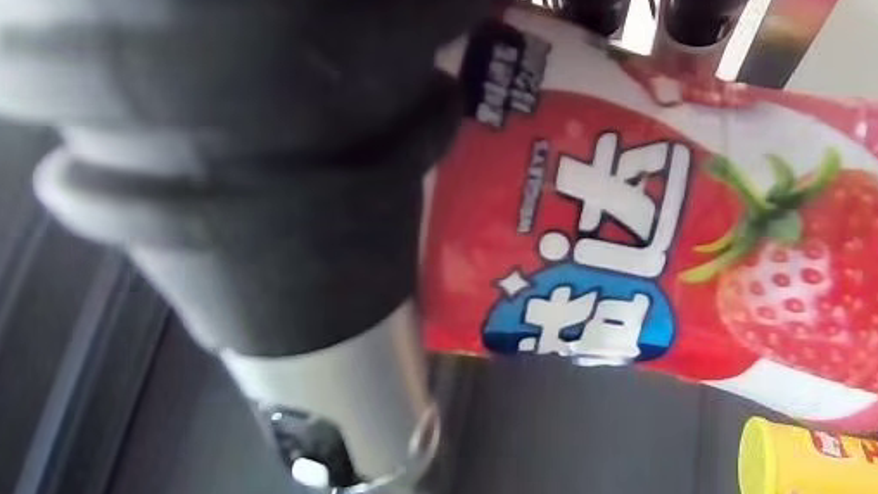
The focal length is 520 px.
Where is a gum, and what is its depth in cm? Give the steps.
Location: (706, 259)
Edge pixels: (681, 379), (738, 84)
Span in pixels = √((738 - 681)² + (379 - 84)²) = 300 px
Actual span ≈ 5.3 cm
Distance from the camera = focal length · actual span / span in pixels = 520 · 5.3 / 300 = 9.2 cm
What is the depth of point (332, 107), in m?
0.049
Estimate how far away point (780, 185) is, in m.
0.085
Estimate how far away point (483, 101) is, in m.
0.081
